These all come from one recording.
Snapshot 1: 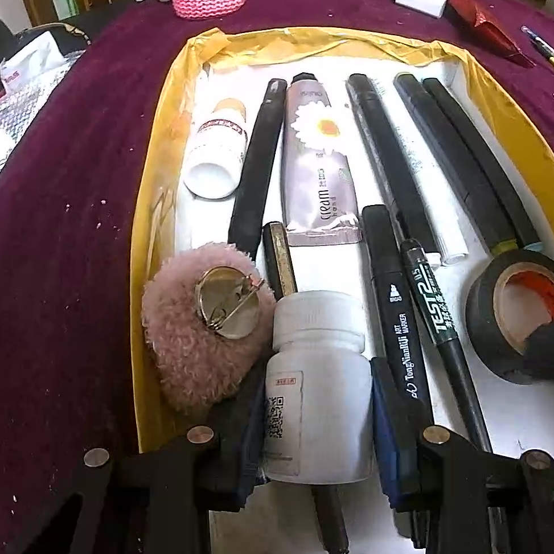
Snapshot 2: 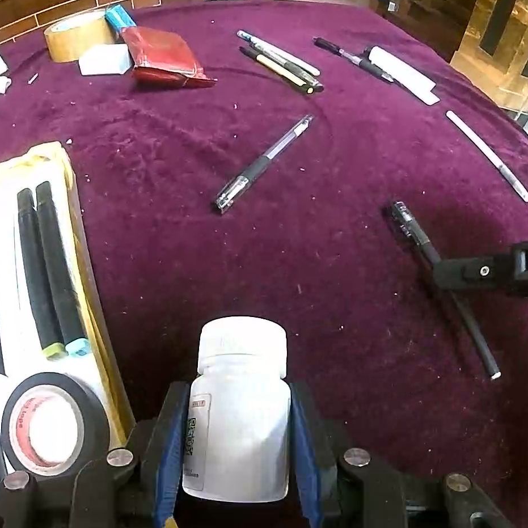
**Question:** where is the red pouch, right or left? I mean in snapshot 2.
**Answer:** Left

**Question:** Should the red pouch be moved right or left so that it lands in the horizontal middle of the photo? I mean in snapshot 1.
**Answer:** Left

